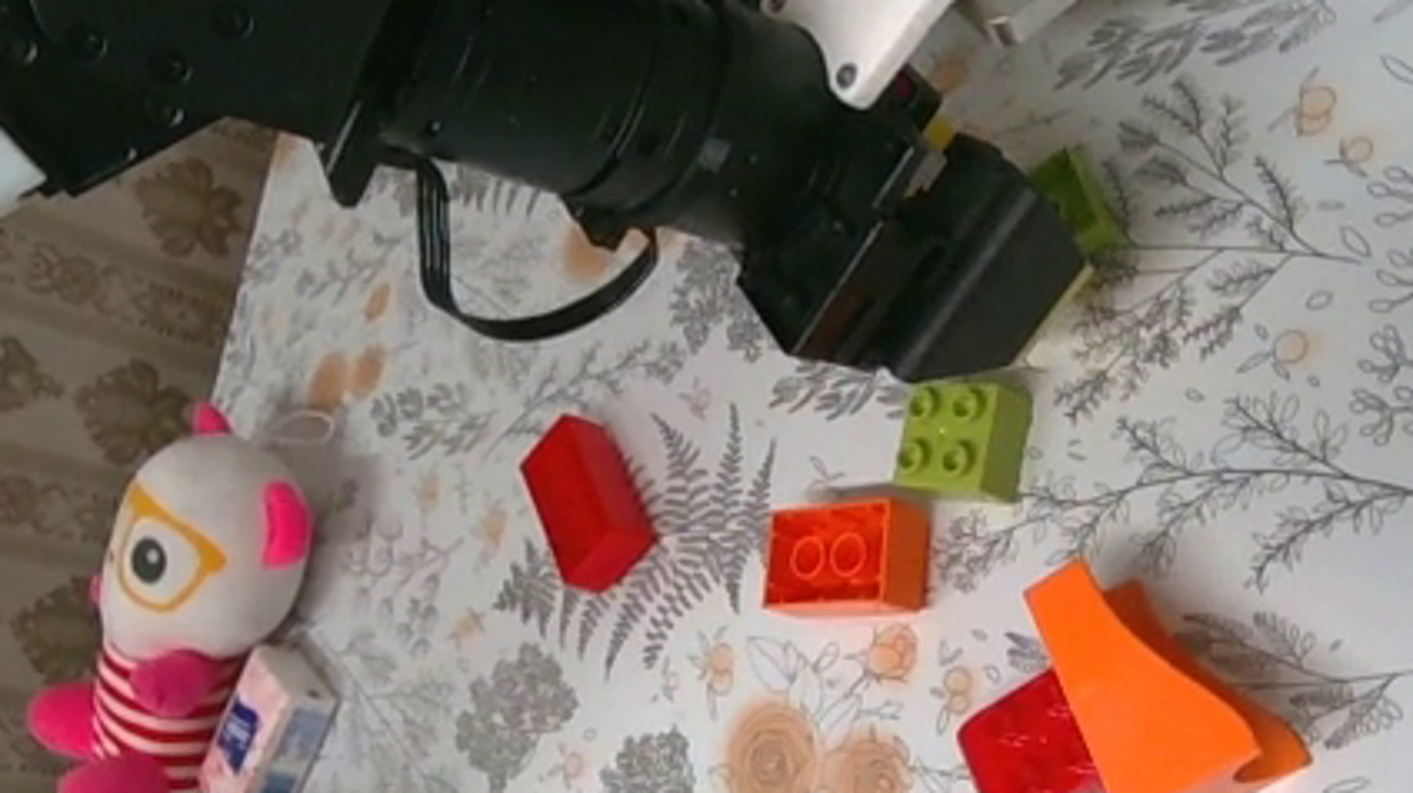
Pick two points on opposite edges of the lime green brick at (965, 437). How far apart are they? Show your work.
Actual size ~ 3.5 cm
Edge pixels: (906, 428), (1024, 447)
Size in pixels = sqrt((1024 - 906)**2 + (447 - 428)**2) = 120 px
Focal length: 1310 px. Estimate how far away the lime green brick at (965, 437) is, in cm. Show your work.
Distance from the camera = focal length * actual size / size in pixels = 1310 * 3.5 / 120 = 38.2 cm
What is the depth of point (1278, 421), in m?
0.335
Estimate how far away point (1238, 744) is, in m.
0.288
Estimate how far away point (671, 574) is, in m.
0.473
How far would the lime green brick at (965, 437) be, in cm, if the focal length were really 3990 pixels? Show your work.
Distance from the camera = focal length * actual size / size in pixels = 3990 * 3.5 / 120 = 116.4 cm
